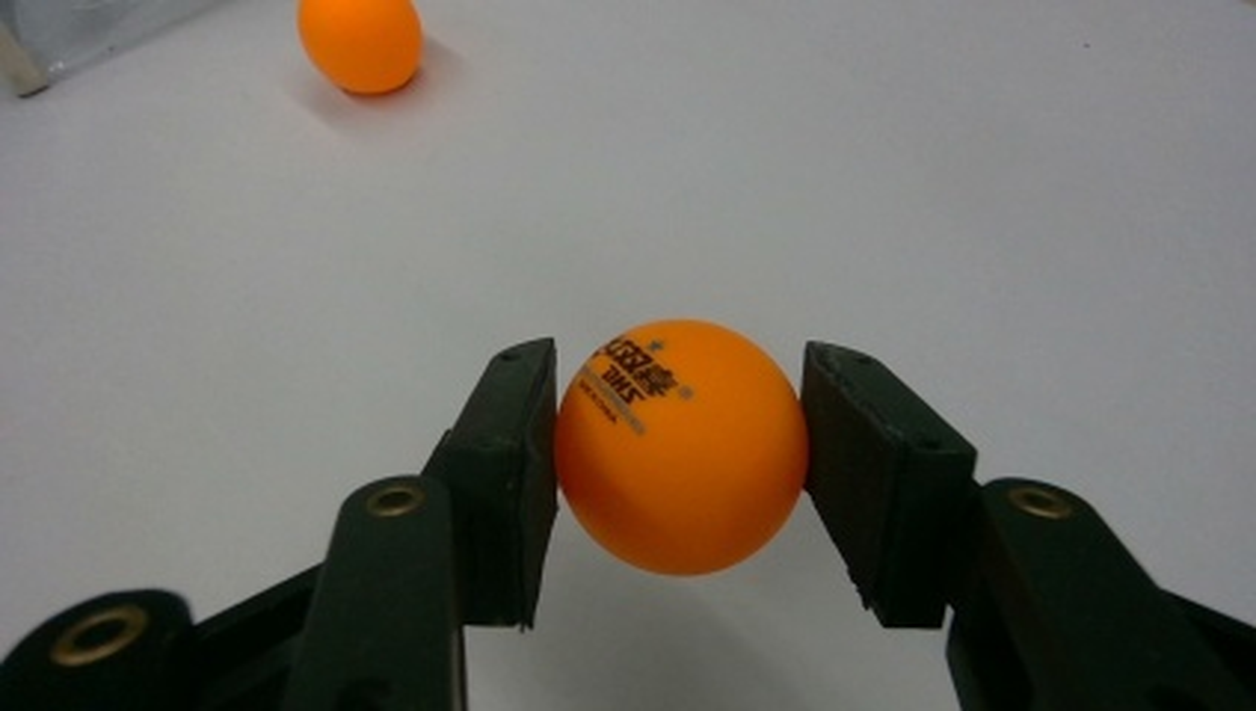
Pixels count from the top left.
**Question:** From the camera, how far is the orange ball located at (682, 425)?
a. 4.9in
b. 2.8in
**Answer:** b.

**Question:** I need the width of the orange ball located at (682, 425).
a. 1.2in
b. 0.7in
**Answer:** a.

